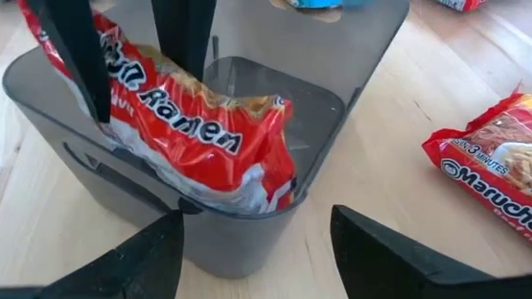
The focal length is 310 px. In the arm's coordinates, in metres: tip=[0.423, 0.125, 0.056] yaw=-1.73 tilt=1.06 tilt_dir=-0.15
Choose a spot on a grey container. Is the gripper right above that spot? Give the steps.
Grey container: at (244, 230)
Spot straight below the gripper: (256, 227)
Offset right in the picture ≈ -0.005 m
Offset up in the picture ≈ -0.006 m
Picture right, in the arm's axes = (cos(yaw), sin(yaw)) = (cos(-1.73), sin(-1.73)) = (-0.159, -0.987)
Picture up, in the arm's axes = (-sin(yaw), cos(yaw)) = (0.987, -0.159)
Move = offset right * picture right + offset up * picture up = -0.005 * (-0.159, -0.987) + (-0.006) * (0.987, -0.159) = (-0.005, 0.006) m
Goal = tip + move = (0.423, 0.125) + (-0.005, 0.006) = (0.418, 0.131) m
Distance to move = sqrt((-0.005)^2 + 0.006^2) = 0.008 m
Lined up (within 0.02 m)? 0.008 < 0.02, so yes
